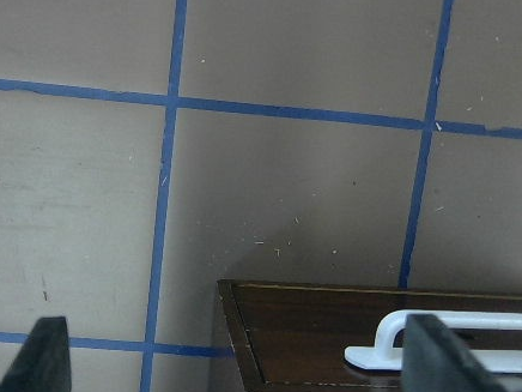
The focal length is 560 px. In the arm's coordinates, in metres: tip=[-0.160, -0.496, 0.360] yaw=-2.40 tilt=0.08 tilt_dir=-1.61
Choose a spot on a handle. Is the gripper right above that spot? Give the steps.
Handle: pixel (380, 357)
Going straight down, the gripper lands at: (195, 169)
Offset right in the picture ≈ 0.116 m
Offset up in the picture ≈ -0.109 m
Picture right, in the arm's axes = (cos(yaw), sin(yaw)) = (cos(-2.40), sin(-2.40)) = (-0.737, -0.675)
Picture up, in the arm's axes = (-sin(yaw), cos(yaw)) = (0.675, -0.737)
Move = offset right * picture right + offset up * picture up = 0.116 * (-0.737, -0.675) + (-0.109) * (0.675, -0.737) = (-0.159, 0.002) m
Target = tip + move = (-0.160, -0.496) + (-0.159, 0.002) = (-0.319, -0.494) m
Length of the move = sqrt((-0.159)^2 + 0.002^2) = 0.159 m
Lined up (within 0.02 m)? 0.159 >= 0.02, so no
